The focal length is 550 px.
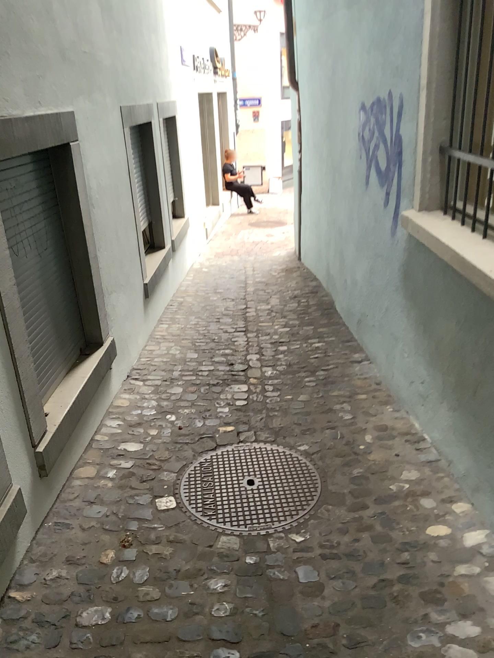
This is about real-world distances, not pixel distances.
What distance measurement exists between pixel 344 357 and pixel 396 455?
1248mm

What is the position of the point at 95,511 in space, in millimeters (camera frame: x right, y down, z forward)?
(-672, 846, 2436)

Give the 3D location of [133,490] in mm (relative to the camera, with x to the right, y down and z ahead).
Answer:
(-531, 802, 2590)

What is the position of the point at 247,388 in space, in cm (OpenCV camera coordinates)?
(1, 44, 361)

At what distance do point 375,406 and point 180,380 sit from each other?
1313 mm

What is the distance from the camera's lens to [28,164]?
252cm

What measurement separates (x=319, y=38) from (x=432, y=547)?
4459mm

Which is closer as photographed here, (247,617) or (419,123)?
(247,617)

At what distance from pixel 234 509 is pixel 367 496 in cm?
61

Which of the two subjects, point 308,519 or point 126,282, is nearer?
point 308,519

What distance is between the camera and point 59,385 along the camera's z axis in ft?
9.02

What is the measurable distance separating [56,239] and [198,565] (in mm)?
1770

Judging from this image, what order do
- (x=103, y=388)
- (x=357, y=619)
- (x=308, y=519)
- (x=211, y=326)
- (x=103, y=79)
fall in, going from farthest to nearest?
(x=211, y=326), (x=103, y=79), (x=103, y=388), (x=308, y=519), (x=357, y=619)

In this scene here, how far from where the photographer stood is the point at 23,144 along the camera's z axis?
231 centimetres

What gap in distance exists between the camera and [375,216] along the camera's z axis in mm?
3691

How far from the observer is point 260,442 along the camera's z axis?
301cm

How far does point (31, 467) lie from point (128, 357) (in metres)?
1.78

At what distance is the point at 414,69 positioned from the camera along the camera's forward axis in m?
2.75

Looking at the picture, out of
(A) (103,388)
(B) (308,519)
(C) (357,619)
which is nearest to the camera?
(C) (357,619)

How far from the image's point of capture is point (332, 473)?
8.81 ft

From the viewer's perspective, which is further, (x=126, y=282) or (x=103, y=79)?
(x=126, y=282)

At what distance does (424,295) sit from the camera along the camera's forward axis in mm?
2869

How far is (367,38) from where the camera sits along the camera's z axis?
11.7ft
